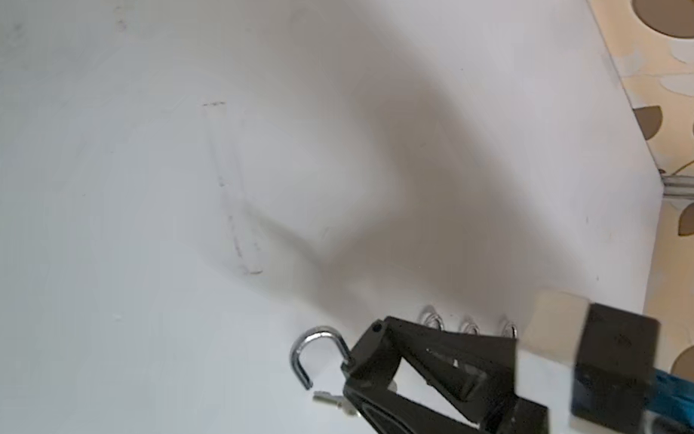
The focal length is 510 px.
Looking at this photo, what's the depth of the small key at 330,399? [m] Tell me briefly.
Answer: 0.340 m.
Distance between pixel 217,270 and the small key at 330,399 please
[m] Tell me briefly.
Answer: About 0.116 m apart.
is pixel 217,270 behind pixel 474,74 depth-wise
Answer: no
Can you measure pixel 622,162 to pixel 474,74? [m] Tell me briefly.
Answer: Best guess: 0.420 m.
